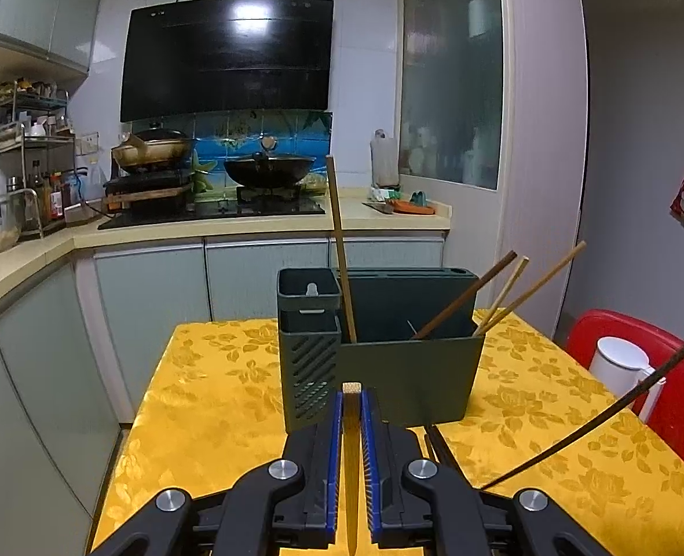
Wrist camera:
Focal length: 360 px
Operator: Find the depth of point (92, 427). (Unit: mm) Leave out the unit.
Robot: 869
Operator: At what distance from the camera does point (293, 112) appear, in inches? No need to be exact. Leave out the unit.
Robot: 56
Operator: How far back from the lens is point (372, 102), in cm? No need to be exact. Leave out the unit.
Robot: 147
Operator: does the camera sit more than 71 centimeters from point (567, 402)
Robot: no
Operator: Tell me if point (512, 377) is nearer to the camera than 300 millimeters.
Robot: no
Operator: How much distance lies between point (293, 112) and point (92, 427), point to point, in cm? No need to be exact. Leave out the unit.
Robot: 142
